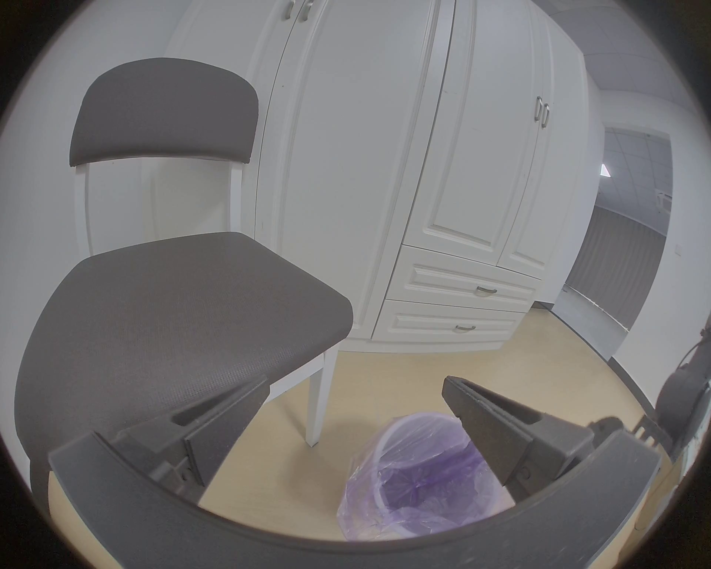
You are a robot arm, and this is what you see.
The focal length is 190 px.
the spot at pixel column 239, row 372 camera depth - 11.3 centimeters
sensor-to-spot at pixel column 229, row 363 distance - 11.3 centimeters
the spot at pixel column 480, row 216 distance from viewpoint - 51.1 centimeters
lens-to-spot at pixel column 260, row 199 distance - 42.4 centimeters
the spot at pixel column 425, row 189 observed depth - 46.0 centimeters
